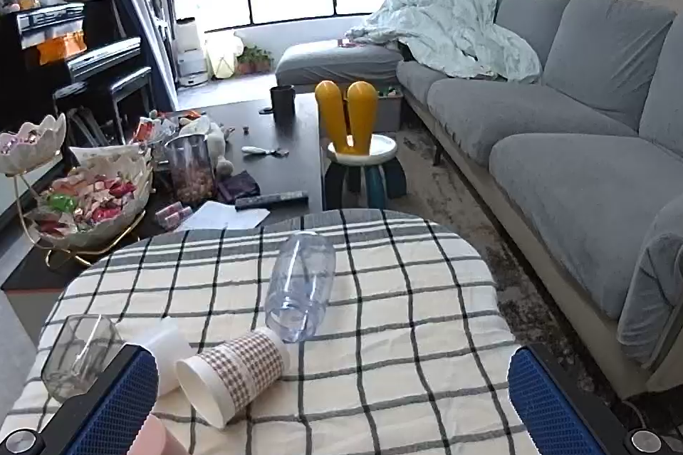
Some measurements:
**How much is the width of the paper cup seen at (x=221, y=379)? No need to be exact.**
6 cm

